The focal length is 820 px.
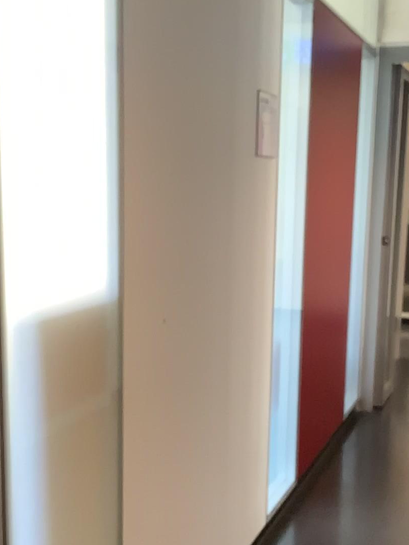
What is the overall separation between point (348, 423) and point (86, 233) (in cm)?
334

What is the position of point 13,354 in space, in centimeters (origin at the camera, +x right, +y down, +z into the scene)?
(-35, 15, 152)

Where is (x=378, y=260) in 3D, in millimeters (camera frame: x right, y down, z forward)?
(1063, -75, 4959)

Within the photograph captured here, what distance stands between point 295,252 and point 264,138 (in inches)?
26.0

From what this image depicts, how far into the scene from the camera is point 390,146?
499 centimetres

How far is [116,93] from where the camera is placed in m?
1.85

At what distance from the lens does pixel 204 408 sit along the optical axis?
2.48m

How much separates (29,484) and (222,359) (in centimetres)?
111

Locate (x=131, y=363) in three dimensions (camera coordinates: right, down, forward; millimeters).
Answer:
(-176, 219, 1980)

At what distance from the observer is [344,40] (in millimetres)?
3783

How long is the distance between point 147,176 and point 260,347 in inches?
47.4

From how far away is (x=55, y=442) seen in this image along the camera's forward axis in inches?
66.5

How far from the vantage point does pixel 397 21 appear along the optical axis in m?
4.77

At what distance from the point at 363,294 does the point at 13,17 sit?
3638mm

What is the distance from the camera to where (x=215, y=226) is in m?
2.49

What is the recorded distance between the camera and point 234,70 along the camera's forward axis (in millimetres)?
2566

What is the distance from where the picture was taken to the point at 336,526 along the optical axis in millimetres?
3312
